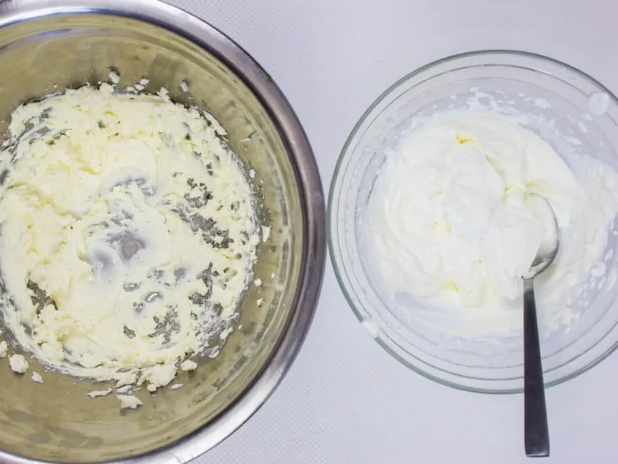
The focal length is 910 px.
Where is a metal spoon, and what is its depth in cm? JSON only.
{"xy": [532, 348], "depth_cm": 48.7}
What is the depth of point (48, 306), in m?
0.53
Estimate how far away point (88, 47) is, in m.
0.49
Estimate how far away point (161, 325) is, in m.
0.54
